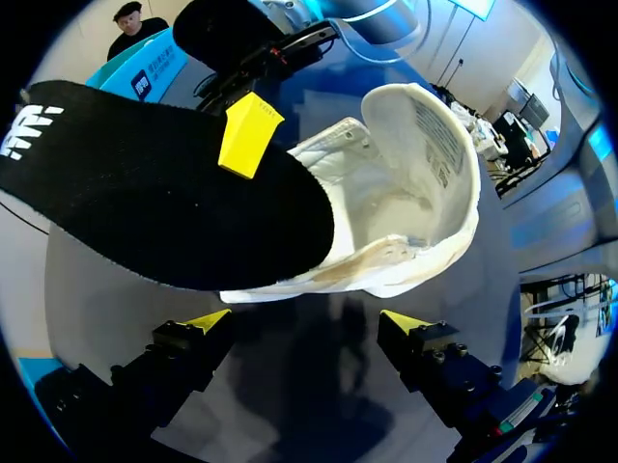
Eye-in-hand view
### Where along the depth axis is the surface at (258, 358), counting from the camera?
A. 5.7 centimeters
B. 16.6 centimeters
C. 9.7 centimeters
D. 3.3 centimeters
B

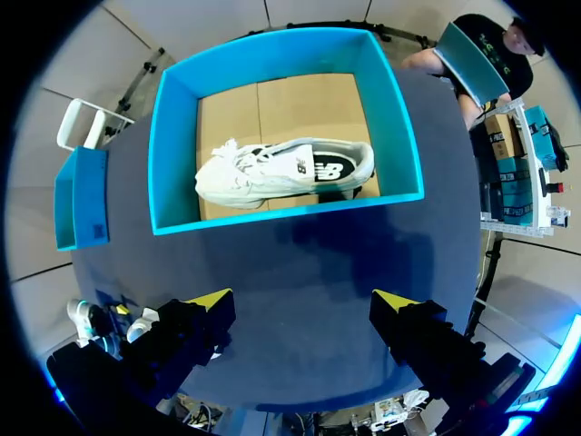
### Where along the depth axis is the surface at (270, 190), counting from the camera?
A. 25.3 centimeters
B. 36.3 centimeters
A

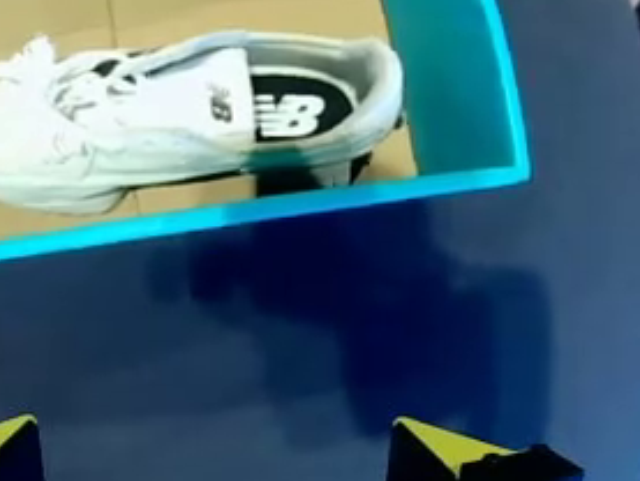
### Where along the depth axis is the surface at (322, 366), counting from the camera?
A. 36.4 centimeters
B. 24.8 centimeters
A

